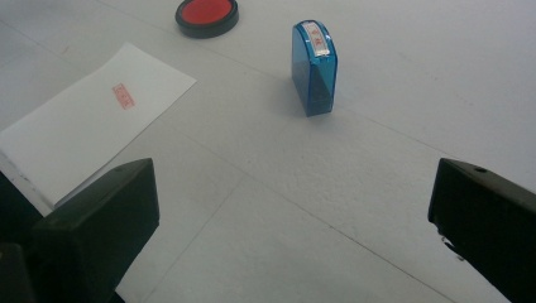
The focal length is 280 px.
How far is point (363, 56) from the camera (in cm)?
25.6
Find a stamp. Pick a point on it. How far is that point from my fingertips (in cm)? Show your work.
Where the fingertips would meet: pixel (289, 167), depth ~ 11.2 cm
Stamp: pixel (314, 68), depth ~ 18.3 cm
Ahead = object depth - fingertip depth = 18.3 - 11.2 = 7.1 cm
Right of the fingertips ~ 2.2 cm
Down from the fingertips ~ -6.1 cm
Straight-line distance = sqrt(ahead**2 + right**2 + down**2) = sqrt(7.1**2 + 2.2**2 + (-6.1)**2) = 9.6 cm
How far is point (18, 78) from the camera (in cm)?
28.1
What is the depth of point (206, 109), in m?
0.24
